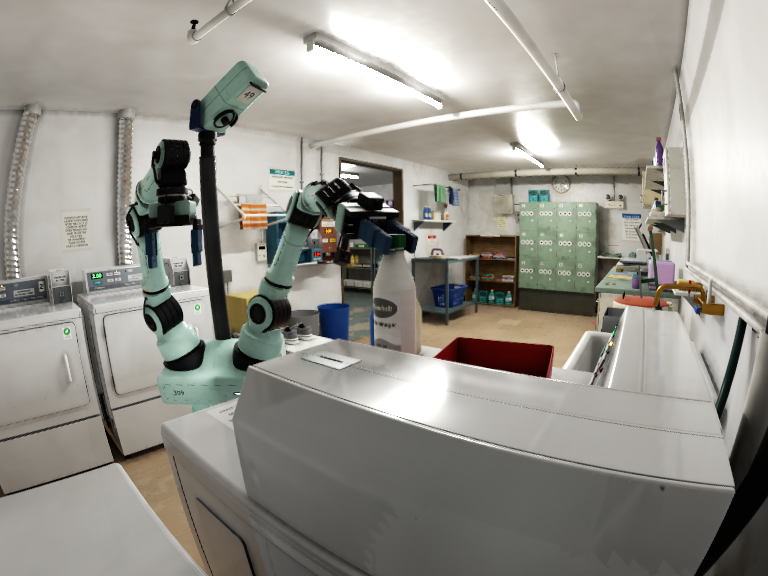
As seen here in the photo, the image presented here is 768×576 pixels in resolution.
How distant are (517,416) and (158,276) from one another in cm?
104.6

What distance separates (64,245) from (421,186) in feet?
14.618

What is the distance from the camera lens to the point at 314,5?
4.252 feet

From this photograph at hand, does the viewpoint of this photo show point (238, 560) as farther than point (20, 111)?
No

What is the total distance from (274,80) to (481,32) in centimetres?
125.9

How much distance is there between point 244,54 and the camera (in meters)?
1.685

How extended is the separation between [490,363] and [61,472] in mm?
2205

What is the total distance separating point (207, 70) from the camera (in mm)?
1806

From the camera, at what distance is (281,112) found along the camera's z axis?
275.4 cm

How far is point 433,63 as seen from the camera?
76.18 inches

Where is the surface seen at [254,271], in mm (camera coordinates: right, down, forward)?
(-1140, -145, 3324)

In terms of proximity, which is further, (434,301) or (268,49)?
(434,301)

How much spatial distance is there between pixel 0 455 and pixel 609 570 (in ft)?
7.790

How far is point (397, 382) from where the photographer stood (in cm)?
31.8

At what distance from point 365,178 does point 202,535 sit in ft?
21.858

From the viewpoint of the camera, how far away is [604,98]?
2.200 m

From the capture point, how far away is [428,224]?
5600 millimetres

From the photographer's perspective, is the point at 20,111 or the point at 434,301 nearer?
the point at 20,111

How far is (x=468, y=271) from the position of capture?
659.5 cm

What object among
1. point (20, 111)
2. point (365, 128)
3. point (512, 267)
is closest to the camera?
point (20, 111)

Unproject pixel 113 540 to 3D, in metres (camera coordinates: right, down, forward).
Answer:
(-0.291, 0.271, 0.288)

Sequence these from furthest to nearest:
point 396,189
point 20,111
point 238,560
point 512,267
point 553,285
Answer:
point 512,267, point 553,285, point 396,189, point 20,111, point 238,560

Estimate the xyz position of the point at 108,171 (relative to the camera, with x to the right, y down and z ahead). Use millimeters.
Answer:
(-1930, -816, 2192)
